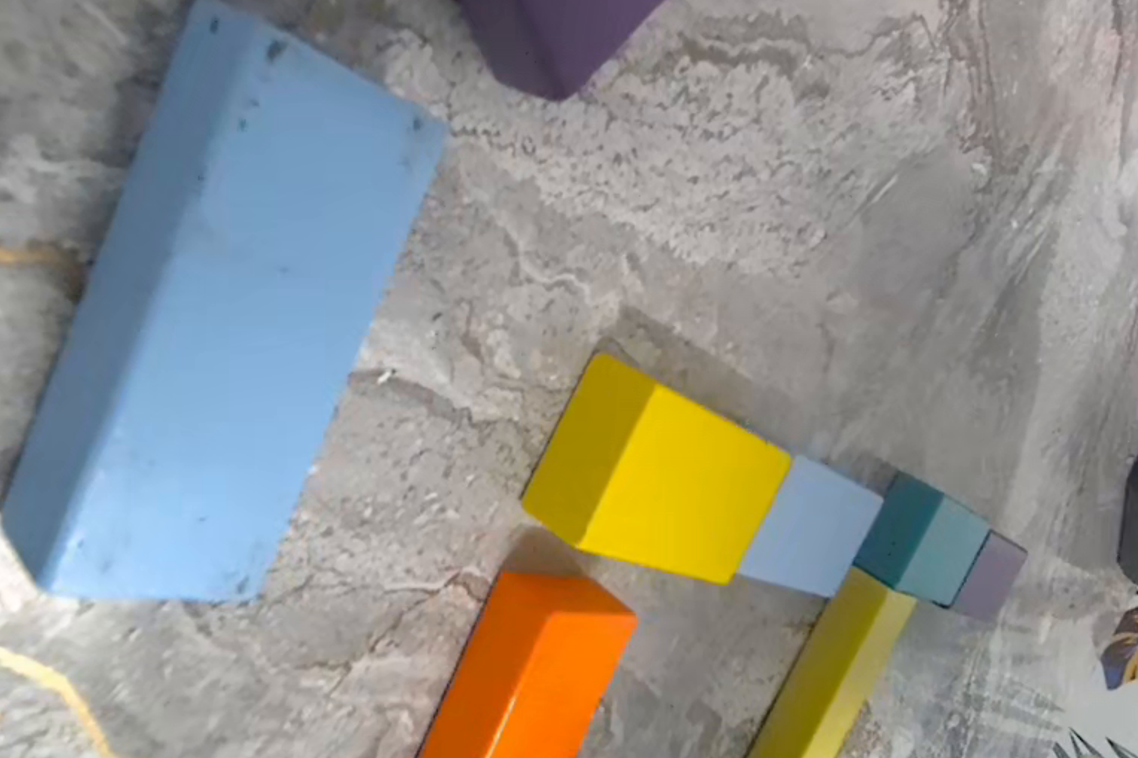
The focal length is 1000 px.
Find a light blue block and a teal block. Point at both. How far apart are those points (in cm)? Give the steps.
Light blue block: pixel (282, 170), depth ~ 10.5 cm
Teal block: pixel (927, 536), depth ~ 28.8 cm
Offset across the image ~ 16.1 cm
Depth offset = 28.8 - 10.5 = 18.3 cm
Straight-line distance = sqrt(offset across the image**2 + depth offset**2) = sqrt(16.1**2 + 18.3**2) = 24.4 cm
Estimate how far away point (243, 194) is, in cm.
10.3
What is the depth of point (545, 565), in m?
0.19
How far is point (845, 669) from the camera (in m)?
0.29
